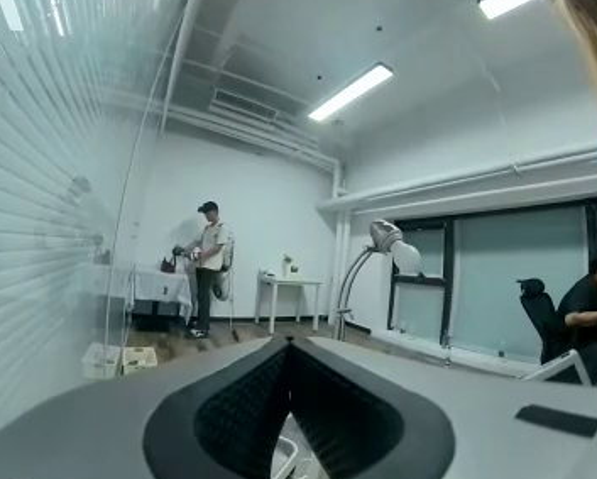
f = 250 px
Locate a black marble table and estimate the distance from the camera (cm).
black marble table not found
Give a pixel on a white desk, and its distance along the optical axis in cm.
(291, 281), 366cm
